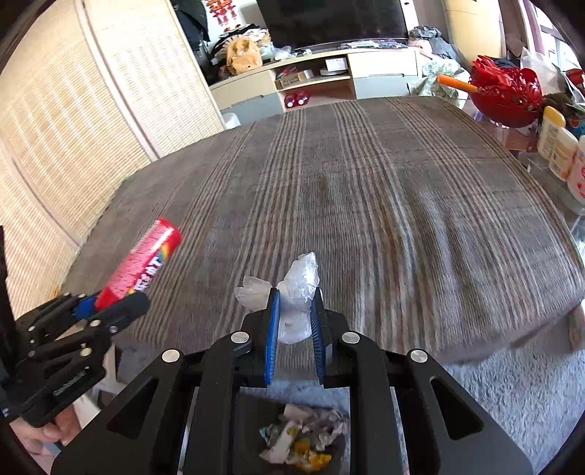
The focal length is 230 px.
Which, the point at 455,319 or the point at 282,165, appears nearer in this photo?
the point at 455,319

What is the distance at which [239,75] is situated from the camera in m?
1.165

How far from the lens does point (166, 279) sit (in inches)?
9.34

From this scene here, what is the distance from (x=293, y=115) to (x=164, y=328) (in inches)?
18.88

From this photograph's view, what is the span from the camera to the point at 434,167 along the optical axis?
0.763ft

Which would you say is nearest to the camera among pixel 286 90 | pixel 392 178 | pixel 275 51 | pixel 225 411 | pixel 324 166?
pixel 225 411

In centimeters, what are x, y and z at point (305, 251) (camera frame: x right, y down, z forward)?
(1.3, 1.0, 20.8)

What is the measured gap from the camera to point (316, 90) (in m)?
1.391

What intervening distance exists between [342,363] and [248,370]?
0.032 meters

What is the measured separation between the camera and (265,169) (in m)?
0.326

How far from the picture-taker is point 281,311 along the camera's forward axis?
11.4 cm

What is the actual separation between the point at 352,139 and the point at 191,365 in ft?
1.155

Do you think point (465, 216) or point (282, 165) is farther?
point (282, 165)

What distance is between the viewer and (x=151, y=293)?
230 millimetres

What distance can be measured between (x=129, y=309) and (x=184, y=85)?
1.054 meters

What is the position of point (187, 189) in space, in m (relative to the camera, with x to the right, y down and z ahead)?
(-0.190, -0.092, 0.369)

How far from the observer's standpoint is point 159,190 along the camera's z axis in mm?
420

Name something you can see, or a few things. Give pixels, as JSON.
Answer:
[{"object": "woven screen", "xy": [55, 127]}, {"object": "crumpled clear plastic wrapper", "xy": [297, 288]}, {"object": "pale shaggy rug", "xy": [511, 387]}]
